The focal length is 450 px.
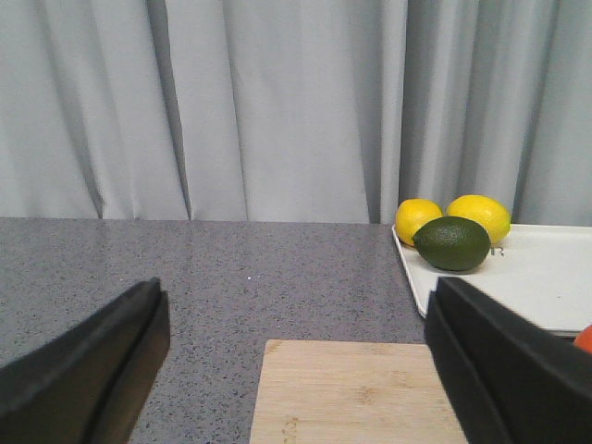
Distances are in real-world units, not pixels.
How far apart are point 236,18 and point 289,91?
0.116m

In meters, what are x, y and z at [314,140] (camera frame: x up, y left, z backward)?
(0.090, -0.025, -0.662)

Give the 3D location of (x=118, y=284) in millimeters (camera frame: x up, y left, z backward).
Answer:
(-94, 202, -519)

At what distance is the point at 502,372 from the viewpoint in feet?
0.268

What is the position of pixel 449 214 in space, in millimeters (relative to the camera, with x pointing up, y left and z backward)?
(-18, -214, -639)

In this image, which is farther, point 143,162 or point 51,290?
point 143,162

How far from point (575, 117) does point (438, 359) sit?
2.251ft

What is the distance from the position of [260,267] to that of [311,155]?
196 millimetres

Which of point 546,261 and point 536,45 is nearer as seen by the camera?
point 546,261

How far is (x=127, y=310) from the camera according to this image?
91 mm

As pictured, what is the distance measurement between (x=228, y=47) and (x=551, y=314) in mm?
503

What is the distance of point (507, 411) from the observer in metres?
0.080

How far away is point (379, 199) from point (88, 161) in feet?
1.453

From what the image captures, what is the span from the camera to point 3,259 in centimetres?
57.3

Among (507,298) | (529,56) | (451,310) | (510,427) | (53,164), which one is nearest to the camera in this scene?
(510,427)

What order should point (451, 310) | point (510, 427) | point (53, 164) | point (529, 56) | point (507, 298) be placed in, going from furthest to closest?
point (53, 164) > point (529, 56) > point (507, 298) > point (451, 310) > point (510, 427)

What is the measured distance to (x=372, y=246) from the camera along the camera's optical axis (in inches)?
24.70

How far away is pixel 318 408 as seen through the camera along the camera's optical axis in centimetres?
32.7

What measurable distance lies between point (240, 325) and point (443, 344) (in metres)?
0.367

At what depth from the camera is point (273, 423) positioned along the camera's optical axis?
31.3cm

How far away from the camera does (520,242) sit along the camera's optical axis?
63.4 cm

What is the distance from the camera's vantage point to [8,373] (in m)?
0.068
